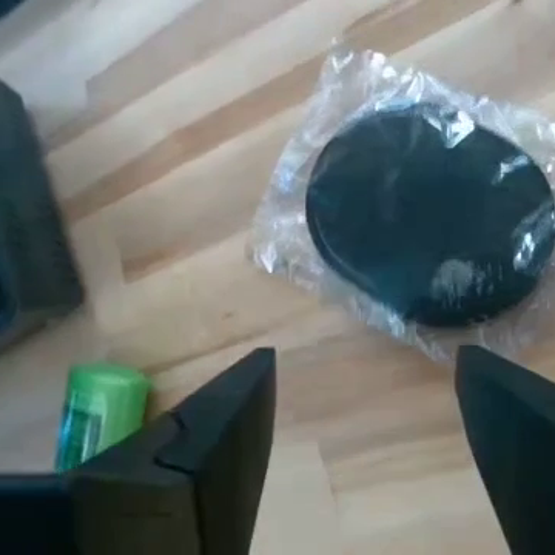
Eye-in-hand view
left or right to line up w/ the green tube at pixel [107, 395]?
left

